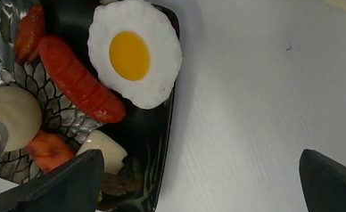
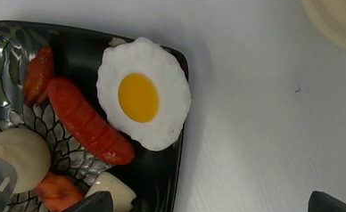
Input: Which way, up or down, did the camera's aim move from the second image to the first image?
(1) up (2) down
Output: 2
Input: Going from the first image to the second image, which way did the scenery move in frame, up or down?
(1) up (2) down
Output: 2
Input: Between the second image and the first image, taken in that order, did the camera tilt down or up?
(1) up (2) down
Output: 2
